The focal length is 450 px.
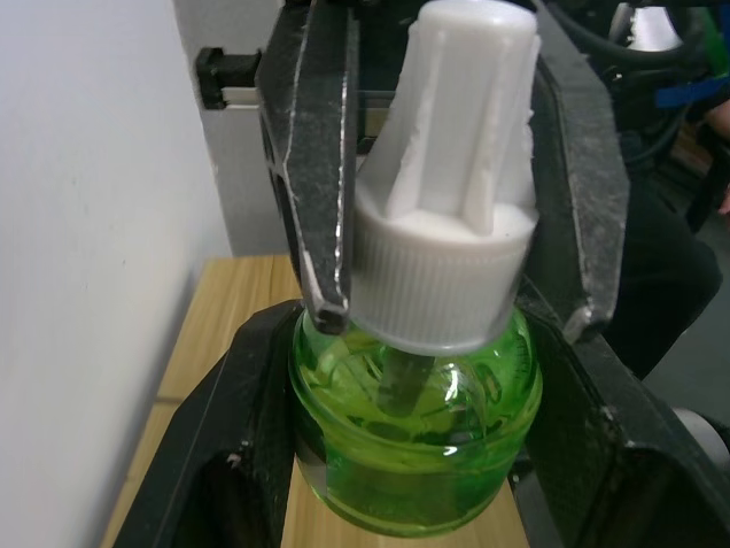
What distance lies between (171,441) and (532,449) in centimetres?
5.7

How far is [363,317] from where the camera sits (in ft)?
0.20

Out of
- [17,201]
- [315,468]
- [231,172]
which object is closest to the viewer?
[315,468]

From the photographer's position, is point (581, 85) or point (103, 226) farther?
point (103, 226)

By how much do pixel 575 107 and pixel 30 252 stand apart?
12.57 inches

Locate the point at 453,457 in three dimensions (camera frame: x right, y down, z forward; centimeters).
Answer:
(1.3, 2.6, 6.5)

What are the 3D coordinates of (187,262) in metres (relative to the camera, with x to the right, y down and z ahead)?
(-0.200, -0.013, 0.507)

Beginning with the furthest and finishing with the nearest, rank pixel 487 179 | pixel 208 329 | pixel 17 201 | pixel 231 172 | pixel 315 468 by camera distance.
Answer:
pixel 231 172 → pixel 208 329 → pixel 17 201 → pixel 315 468 → pixel 487 179

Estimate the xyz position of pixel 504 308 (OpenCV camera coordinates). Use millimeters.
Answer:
(19, 5, 61)

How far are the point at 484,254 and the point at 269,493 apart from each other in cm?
4.3

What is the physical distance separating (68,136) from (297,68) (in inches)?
13.36

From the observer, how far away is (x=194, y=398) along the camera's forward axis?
6.4 cm

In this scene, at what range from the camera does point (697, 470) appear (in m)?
0.06

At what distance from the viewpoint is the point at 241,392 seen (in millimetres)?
63

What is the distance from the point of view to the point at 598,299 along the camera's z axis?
5.2 centimetres

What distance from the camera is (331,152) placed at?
5.9 cm

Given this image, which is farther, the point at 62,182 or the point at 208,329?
the point at 208,329

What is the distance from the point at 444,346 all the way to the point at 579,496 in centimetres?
3.1

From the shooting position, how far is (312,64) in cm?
6.5

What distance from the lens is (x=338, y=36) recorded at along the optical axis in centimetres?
6.9

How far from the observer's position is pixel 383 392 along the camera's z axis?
6.4 centimetres
